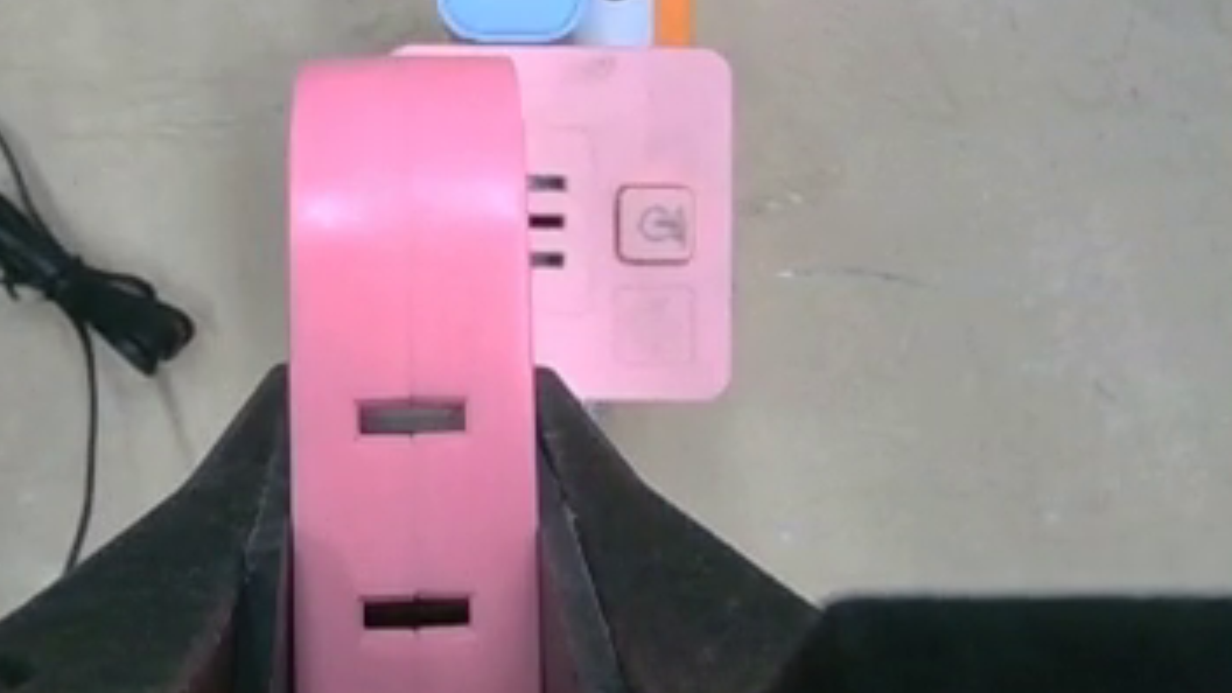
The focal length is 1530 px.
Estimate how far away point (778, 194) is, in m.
0.341
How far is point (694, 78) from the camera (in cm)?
25.3
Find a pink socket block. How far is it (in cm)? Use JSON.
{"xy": [414, 572], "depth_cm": 8.9}
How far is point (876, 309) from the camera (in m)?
0.337
